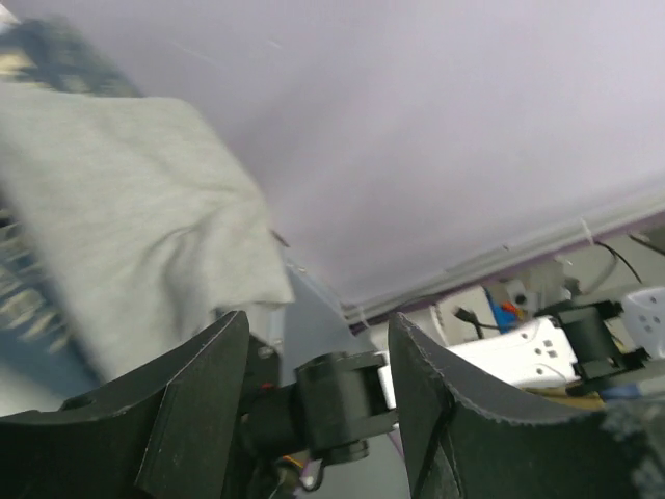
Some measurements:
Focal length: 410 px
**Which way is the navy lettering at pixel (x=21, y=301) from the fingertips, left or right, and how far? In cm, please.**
16.2 centimeters left

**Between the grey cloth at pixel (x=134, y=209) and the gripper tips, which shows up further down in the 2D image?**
the gripper tips

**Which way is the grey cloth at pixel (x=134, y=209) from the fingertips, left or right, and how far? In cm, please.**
14.0 centimeters left

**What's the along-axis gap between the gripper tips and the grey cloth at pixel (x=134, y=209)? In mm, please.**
139 millimeters

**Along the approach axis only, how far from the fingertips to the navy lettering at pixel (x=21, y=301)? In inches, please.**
1.7 inches

